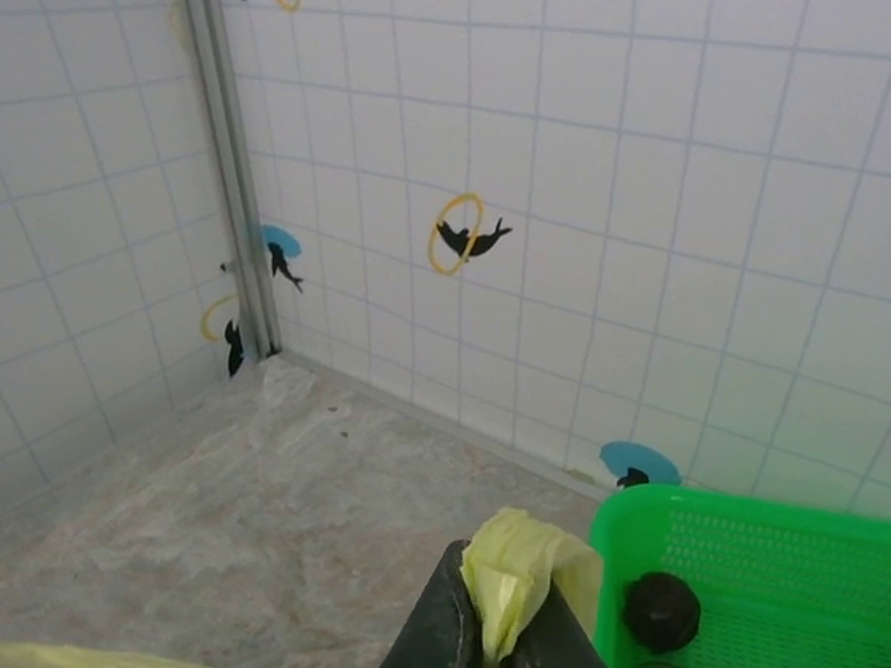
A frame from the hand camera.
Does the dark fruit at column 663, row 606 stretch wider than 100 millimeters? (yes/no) no
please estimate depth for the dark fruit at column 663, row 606 Looks like 490 millimeters.
